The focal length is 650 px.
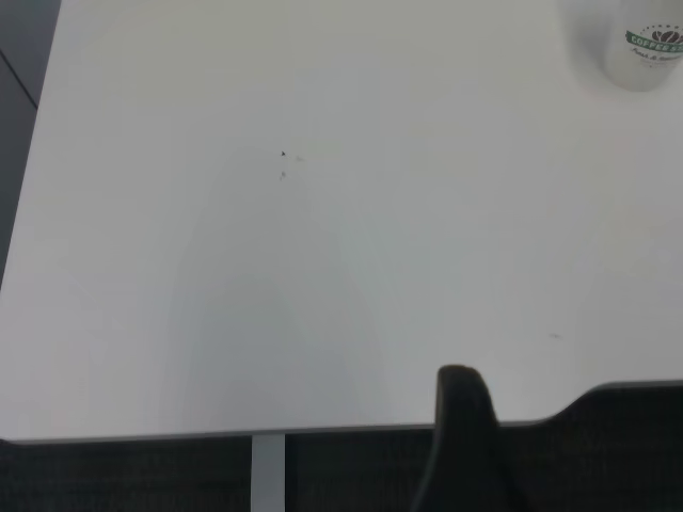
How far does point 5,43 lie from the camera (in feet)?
3.424

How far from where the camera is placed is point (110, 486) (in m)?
1.219

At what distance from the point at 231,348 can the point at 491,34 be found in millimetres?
381

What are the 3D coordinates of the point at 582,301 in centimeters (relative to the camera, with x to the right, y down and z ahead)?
(17.8, 2.9, 50.1)

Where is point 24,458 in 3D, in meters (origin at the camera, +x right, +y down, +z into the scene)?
(-0.614, 0.368, 1.248)

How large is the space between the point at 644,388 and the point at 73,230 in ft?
1.505

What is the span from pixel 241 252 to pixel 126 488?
2.873ft

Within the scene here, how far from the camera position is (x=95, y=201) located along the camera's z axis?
0.545 metres

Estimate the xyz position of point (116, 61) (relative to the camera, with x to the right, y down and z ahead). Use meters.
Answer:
(-0.215, -0.188, 0.611)

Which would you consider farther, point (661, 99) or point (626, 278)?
point (661, 99)

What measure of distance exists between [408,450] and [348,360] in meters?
0.812

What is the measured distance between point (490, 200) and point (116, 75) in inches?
14.03

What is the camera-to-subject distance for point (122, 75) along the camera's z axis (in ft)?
1.982

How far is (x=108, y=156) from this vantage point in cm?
56.5

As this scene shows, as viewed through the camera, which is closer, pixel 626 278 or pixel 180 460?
pixel 626 278

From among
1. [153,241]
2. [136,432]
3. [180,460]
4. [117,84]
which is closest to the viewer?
[136,432]

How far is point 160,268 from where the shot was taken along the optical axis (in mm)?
517

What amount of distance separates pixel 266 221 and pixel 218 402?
0.152 meters

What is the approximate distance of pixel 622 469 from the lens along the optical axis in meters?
1.204

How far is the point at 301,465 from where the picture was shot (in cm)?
122.1

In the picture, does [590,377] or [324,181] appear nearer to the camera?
[590,377]

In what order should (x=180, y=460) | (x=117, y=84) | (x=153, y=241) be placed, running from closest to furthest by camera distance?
(x=153, y=241), (x=117, y=84), (x=180, y=460)

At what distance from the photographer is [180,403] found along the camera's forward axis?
1.542 feet
